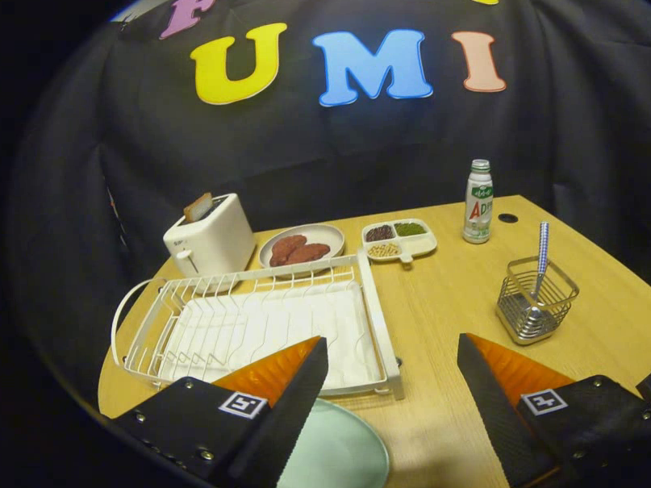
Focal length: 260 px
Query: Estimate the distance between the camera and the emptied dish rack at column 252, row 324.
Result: 16.7 inches
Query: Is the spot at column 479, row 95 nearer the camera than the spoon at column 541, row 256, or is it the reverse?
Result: the spoon at column 541, row 256
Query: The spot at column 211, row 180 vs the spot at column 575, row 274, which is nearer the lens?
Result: the spot at column 575, row 274
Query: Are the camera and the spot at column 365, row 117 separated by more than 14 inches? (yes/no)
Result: yes
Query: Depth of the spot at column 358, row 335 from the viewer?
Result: 14.1 inches
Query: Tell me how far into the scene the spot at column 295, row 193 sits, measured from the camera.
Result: 31.7 inches
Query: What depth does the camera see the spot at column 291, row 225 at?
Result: 33.5 inches
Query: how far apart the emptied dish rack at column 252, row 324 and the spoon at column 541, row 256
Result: 18.0 inches
